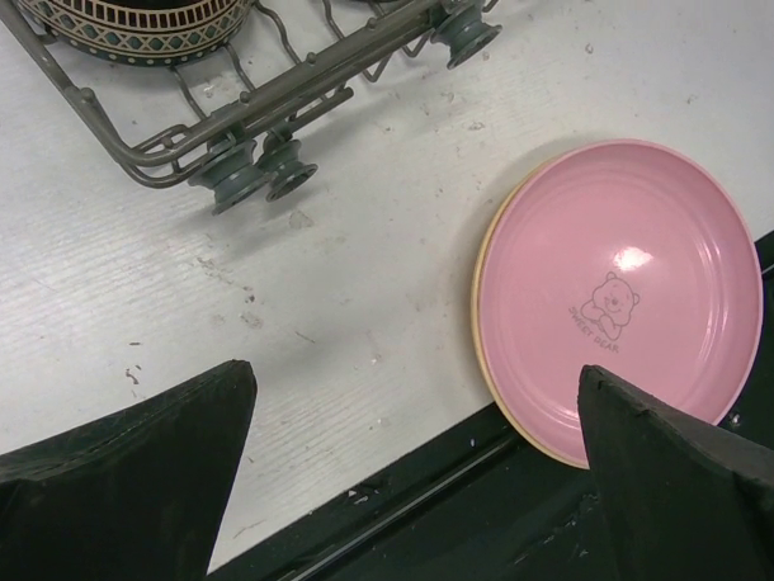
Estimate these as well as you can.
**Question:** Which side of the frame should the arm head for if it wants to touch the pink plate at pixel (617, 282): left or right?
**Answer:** right

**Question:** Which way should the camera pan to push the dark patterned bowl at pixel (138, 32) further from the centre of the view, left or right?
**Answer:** right

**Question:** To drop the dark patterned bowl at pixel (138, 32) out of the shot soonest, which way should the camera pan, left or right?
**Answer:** right

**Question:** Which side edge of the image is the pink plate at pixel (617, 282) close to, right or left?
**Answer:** right

